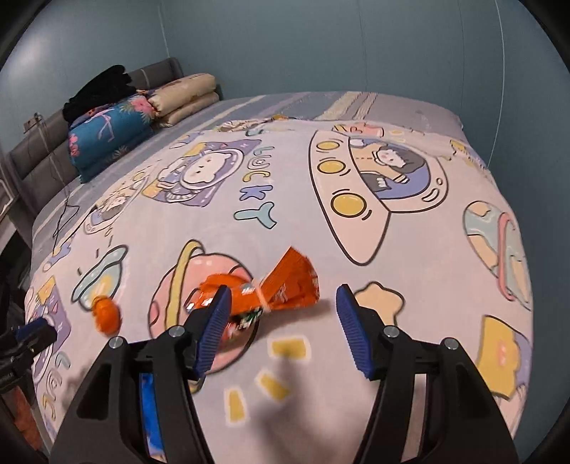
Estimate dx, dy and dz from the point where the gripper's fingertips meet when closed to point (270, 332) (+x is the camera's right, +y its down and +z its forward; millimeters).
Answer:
(-14, 55, 57)

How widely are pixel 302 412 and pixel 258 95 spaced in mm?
1790

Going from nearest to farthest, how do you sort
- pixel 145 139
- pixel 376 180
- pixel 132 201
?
pixel 376 180
pixel 132 201
pixel 145 139

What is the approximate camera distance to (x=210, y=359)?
73 millimetres

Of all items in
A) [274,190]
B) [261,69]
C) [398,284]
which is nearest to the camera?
[398,284]

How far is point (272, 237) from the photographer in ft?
0.901

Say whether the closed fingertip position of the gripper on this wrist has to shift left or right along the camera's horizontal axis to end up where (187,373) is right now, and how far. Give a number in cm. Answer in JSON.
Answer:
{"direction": "left", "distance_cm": 3.5}

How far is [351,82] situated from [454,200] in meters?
1.220

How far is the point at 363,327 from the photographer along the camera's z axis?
3.09 inches

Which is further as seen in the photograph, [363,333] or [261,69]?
[261,69]

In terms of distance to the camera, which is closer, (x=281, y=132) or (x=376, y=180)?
(x=376, y=180)

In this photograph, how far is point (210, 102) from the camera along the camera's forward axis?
4.837ft

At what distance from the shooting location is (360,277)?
0.668ft

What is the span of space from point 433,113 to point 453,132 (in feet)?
0.832

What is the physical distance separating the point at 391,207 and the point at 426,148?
23.7 centimetres

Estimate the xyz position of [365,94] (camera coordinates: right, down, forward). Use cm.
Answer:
(45.0, -76.4, 98.7)

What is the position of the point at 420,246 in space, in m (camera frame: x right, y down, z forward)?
(0.145, 0.015, 0.203)

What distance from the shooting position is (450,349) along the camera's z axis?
0.056m

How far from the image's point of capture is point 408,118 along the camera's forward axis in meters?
0.640

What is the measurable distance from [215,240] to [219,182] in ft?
0.509

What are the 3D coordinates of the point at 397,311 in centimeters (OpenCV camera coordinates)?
(10.0, 7.0, 16.7)

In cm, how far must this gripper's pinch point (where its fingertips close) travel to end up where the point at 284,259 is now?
2.9

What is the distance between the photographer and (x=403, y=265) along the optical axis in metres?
0.195

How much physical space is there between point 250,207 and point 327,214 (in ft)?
0.388

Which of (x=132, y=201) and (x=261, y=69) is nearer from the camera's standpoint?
(x=132, y=201)

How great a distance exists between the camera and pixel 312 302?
0.191 metres

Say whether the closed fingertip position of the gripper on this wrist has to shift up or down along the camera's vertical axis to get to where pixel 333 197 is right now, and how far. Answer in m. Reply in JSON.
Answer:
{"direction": "up", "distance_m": 0.083}
